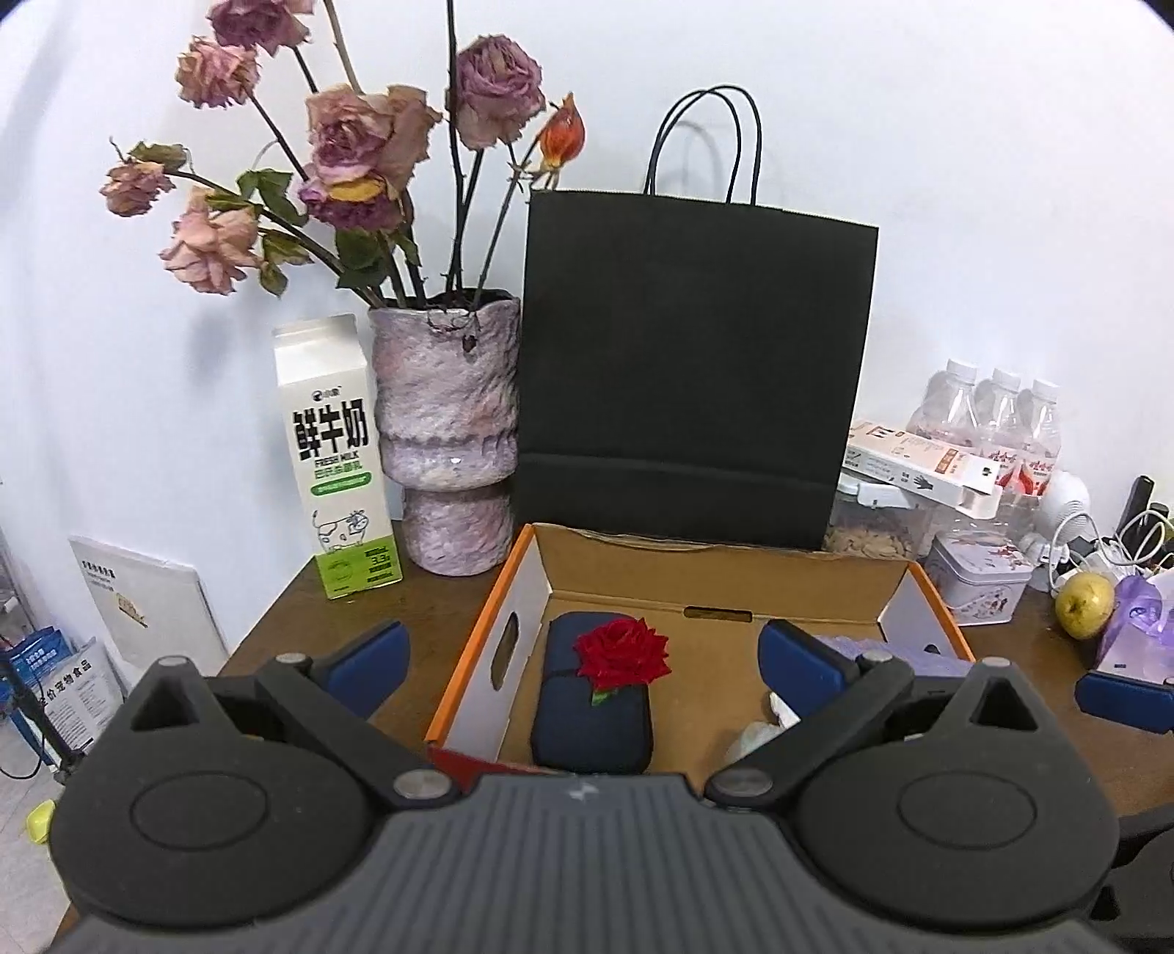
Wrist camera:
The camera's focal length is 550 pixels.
Q: Estimate depth: the red rose @ 622,650.
A. 16.9 centimetres
B. 31.9 centimetres
A: B
Q: What would you say the width of the red rose @ 622,650 is?
A. 3.2 centimetres
B. 5.9 centimetres
A: B
Q: How far is the dark blue case @ 591,716 away from the red rose @ 622,650?
A. 34.4 centimetres
B. 8.8 centimetres
C. 17.4 centimetres
D. 4.4 centimetres
A: D
